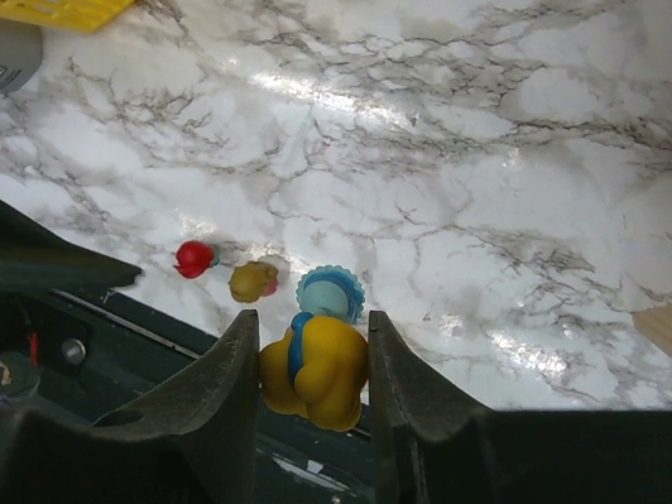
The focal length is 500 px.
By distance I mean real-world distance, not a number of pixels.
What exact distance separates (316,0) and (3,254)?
40.8 cm

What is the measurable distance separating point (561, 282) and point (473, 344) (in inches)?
3.86

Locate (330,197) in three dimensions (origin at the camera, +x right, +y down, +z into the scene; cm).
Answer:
(-0.5, -5.2, 48.0)

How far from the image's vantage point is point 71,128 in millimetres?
533

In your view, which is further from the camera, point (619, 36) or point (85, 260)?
point (619, 36)

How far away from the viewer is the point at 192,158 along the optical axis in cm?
50.6

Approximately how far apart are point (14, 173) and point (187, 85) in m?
0.237

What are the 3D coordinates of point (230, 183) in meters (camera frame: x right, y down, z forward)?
(-0.106, -0.069, 0.501)

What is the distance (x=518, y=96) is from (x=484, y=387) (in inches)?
10.60

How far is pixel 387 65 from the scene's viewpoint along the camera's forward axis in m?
0.451

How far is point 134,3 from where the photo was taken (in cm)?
49.6

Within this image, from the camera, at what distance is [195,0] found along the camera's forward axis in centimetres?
48.2

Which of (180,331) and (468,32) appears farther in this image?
(180,331)

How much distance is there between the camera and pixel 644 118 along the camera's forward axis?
1.348 feet

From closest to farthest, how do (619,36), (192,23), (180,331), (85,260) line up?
(85,260), (619,36), (192,23), (180,331)

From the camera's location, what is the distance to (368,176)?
0.469m

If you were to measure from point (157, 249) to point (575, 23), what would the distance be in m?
0.451

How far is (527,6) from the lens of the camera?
0.419m

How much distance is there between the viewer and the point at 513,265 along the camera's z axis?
45.2 centimetres

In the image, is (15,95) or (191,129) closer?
(191,129)

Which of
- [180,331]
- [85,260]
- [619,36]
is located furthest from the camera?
[180,331]

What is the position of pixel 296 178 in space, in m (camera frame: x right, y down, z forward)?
(-0.039, -0.071, 0.485)

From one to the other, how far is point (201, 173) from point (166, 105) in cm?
7.8
